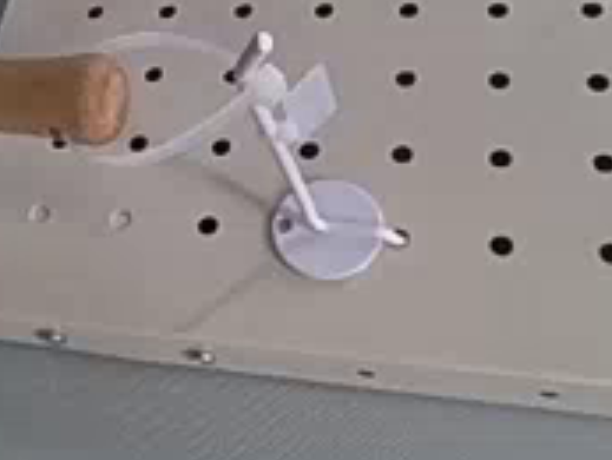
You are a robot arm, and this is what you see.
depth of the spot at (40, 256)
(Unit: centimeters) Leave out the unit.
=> 24.0
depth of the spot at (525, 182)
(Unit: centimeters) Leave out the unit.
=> 24.4
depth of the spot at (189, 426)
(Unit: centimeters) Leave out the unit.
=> 24.6
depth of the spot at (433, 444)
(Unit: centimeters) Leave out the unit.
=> 24.1
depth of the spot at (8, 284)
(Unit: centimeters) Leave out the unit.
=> 23.7
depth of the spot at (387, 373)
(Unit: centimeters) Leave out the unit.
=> 23.1
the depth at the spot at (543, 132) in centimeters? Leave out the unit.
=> 25.1
